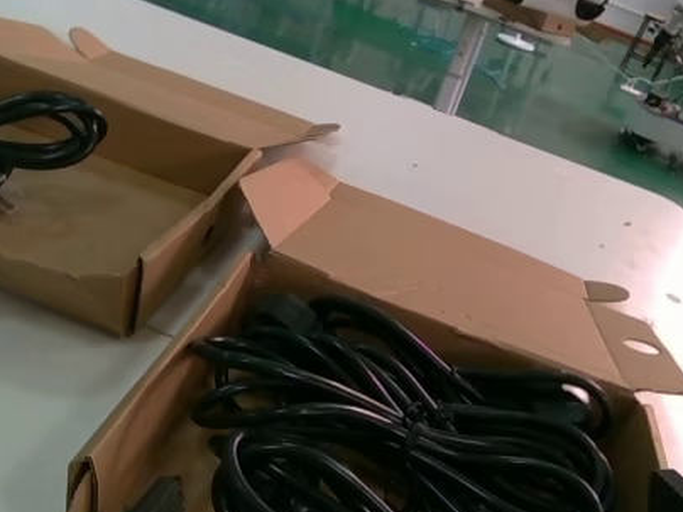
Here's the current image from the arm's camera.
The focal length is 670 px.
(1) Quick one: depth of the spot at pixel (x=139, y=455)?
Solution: 29.4 cm.
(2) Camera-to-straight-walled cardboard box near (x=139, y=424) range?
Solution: 28.9 cm.
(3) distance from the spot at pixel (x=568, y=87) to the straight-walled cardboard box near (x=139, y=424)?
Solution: 409.1 cm.
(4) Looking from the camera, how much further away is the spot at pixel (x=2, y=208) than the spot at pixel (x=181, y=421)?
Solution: 10.5 cm.
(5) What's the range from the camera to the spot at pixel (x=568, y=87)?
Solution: 393.5 cm.
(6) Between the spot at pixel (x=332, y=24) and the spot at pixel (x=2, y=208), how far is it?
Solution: 350.8 cm.
